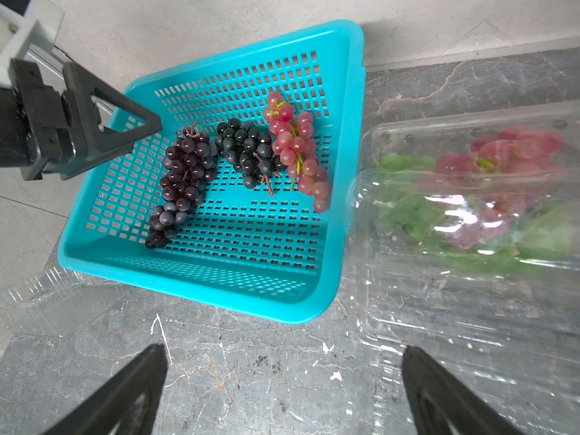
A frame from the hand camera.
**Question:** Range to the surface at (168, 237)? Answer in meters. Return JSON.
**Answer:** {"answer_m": 0.349}

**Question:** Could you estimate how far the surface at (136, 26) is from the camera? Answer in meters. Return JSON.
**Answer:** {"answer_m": 0.398}

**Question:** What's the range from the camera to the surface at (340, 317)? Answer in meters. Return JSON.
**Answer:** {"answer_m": 0.253}

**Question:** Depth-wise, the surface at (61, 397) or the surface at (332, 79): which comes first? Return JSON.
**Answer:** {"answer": "surface at (332, 79)"}

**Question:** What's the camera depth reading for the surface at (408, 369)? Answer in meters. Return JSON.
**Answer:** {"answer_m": 0.096}

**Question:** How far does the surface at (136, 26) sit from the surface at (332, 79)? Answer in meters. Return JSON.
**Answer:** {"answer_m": 0.354}

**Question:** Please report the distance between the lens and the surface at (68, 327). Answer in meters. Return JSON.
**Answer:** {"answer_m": 0.396}

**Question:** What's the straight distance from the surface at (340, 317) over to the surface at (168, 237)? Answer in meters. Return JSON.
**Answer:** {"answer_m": 0.257}

